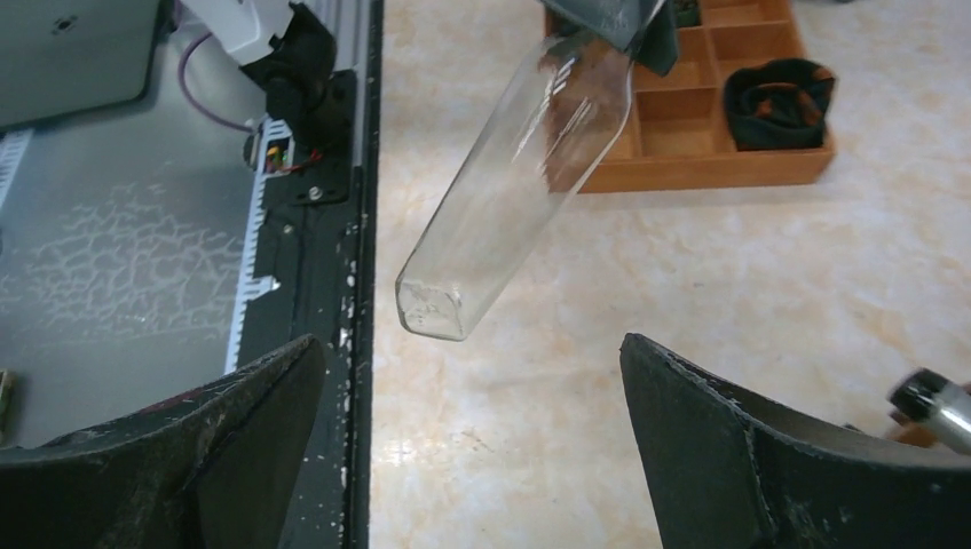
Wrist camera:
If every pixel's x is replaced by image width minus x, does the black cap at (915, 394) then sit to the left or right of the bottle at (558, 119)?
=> Left
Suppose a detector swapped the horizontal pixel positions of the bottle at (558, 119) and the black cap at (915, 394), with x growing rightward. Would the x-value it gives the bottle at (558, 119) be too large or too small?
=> Too large
